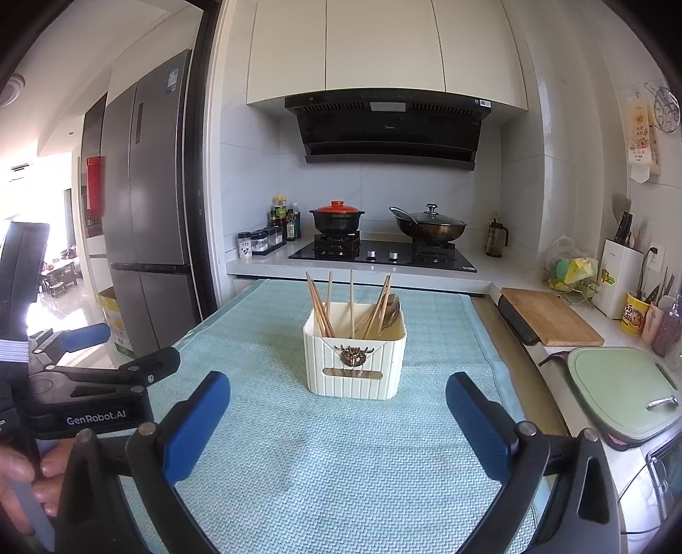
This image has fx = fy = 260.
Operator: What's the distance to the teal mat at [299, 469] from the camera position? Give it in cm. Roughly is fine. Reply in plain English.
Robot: From the lens, the teal mat at [299, 469] is about 29cm away.
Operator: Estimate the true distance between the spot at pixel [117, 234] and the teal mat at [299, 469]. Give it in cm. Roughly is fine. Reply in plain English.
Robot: A string stretched from the spot at pixel [117, 234] to the teal mat at [299, 469] would measure 156cm.
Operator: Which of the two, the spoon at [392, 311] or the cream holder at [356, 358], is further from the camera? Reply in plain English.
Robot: Of the pair the spoon at [392, 311] and the cream holder at [356, 358], the one farther out is the spoon.
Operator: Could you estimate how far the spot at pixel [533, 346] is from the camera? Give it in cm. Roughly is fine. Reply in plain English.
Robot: The spot at pixel [533, 346] lies at roughly 47cm from the camera.
